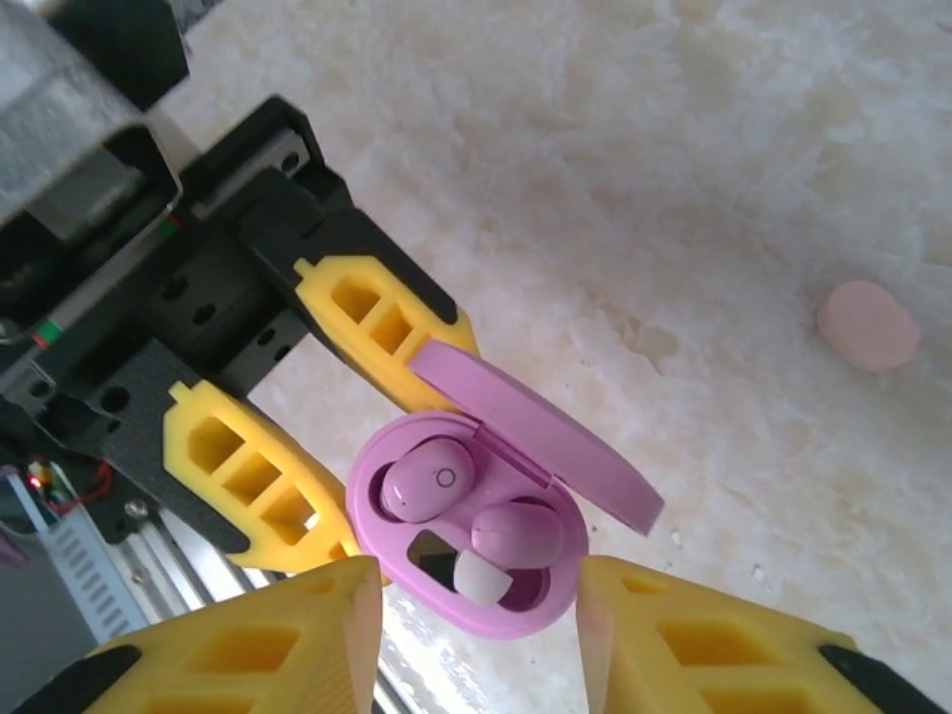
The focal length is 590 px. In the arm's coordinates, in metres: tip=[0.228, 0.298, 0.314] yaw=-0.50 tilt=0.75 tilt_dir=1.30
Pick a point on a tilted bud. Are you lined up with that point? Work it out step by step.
Tilted bud: at (521, 533)
Spot straight below the gripper: (512, 570)
Offset right in the image ≈ 0.002 m
Offset up in the image ≈ 0.008 m
Image right, in the arm's axes = (cos(yaw), sin(yaw)) = (cos(-0.50), sin(-0.50)) = (0.878, -0.479)
Image up, in the arm's axes = (-sin(yaw), cos(yaw)) = (0.479, 0.878)
Move = offset right * image right + offset up * image up = 0.002 * (0.878, -0.479) + 0.008 * (0.479, 0.878) = (0.006, 0.006) m
Target = tip + move = (0.228, 0.298) + (0.006, 0.006) = (0.234, 0.304) m
Length of the move = sqrt(0.006^2 + 0.006^2) = 0.008 m
Lined up (within 0.02 m)? 0.008 < 0.02, so yes
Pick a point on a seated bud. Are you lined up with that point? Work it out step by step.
Seated bud: at (424, 479)
Spot straight below the gripper: (512, 570)
Offset right in the image ≈ -0.019 m
Offset up in the image ≈ 0.019 m
Image right, in the arm's axes = (cos(yaw), sin(yaw)) = (cos(-0.50), sin(-0.50)) = (0.878, -0.479)
Image up, in the arm's axes = (-sin(yaw), cos(yaw)) = (0.479, 0.878)
Move = offset right * image right + offset up * image up = -0.019 * (0.878, -0.479) + 0.019 * (0.479, 0.878) = (-0.008, 0.026) m
Target = tip + move = (0.228, 0.298) + (-0.008, 0.026) = (0.220, 0.324) m
Length of the move = sqrt((-0.008)^2 + 0.026^2) = 0.027 m
Lined up (within 0.02 m)? 0.027 >= 0.02, so no
